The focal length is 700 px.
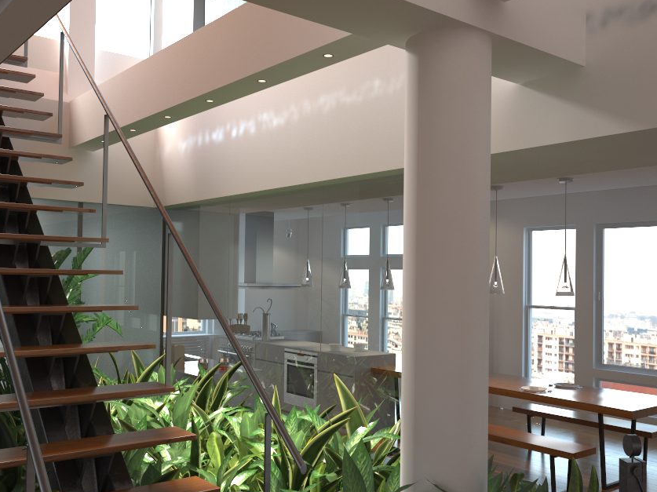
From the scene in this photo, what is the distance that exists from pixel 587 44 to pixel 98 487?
270 centimetres

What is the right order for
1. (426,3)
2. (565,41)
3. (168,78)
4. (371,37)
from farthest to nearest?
(168,78), (565,41), (371,37), (426,3)

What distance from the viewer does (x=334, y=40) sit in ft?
10.1

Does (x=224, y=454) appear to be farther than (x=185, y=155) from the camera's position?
No

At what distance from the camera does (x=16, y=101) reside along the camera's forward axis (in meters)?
5.61

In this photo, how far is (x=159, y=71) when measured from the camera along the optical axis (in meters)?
4.50

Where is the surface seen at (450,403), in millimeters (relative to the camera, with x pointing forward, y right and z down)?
(2473, 438, 564)

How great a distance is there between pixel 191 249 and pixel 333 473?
10.6 ft

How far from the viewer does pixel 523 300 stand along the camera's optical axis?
8.80 metres

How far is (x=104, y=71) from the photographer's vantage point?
20.5 ft

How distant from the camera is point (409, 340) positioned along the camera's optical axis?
257 cm

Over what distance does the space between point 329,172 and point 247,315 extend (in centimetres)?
150

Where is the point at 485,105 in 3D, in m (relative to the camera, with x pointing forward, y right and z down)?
(2.57, 0.58, -0.52)

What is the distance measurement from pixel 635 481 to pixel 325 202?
2.42 m

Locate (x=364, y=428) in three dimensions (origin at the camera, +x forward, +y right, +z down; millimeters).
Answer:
(3499, 183, 921)

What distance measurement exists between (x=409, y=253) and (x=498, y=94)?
3.81 ft

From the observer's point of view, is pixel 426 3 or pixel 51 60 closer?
pixel 426 3

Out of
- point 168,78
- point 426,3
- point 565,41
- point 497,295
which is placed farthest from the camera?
point 497,295

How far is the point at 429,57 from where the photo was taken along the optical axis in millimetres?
2555

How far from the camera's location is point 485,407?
8.35ft

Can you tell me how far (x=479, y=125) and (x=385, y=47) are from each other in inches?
62.2

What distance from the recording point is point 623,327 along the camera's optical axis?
7.80 meters

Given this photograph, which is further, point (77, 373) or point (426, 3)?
point (77, 373)
